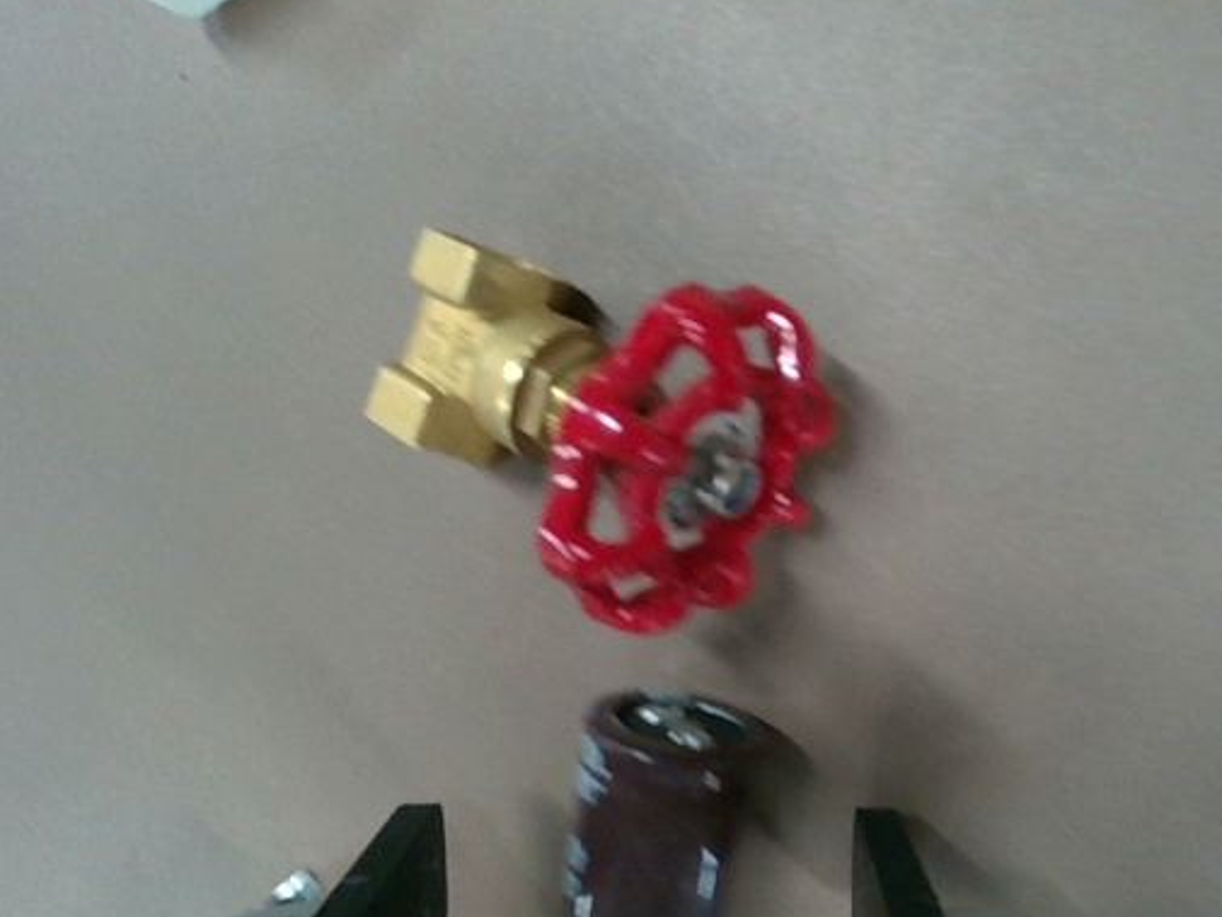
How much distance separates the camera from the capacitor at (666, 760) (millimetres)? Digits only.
135
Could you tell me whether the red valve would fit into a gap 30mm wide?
No
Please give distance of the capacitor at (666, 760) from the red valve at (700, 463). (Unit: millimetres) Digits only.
44
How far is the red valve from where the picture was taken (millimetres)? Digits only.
126
